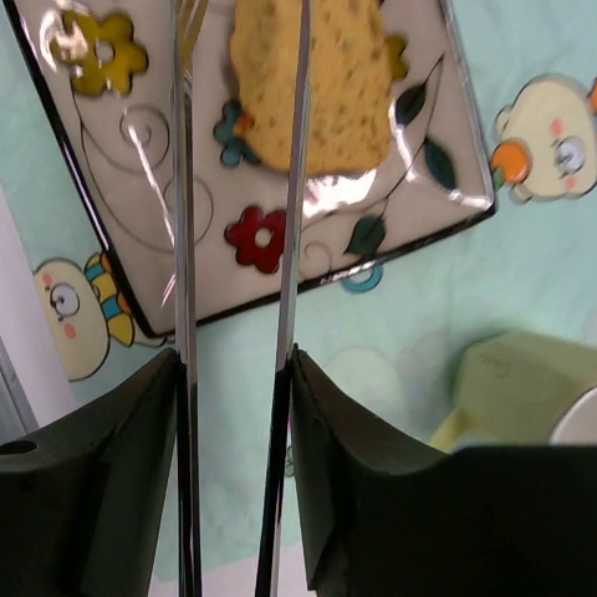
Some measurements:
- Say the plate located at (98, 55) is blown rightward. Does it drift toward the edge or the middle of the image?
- The middle
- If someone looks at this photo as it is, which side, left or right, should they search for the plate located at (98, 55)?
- Left
